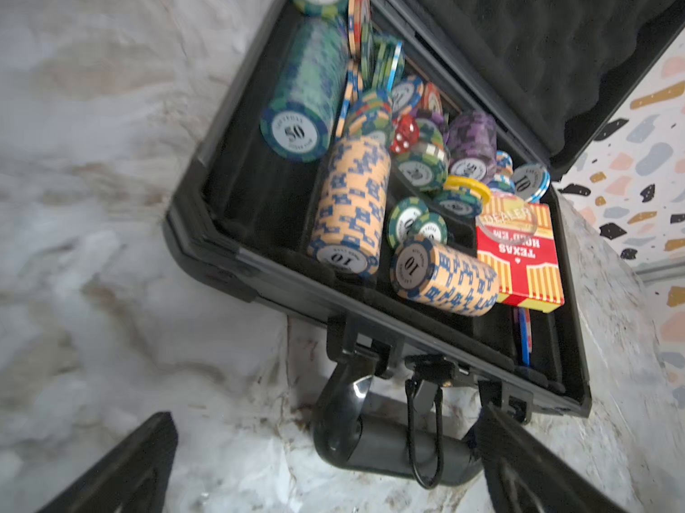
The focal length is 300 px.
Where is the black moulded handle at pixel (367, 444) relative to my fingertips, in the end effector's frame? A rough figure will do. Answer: The TCP reaches the black moulded handle at pixel (367, 444) after a tool-frame translation of 0.02 m right, 0.05 m down and 0.03 m forward.
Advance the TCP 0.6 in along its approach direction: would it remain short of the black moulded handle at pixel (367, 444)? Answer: Yes.
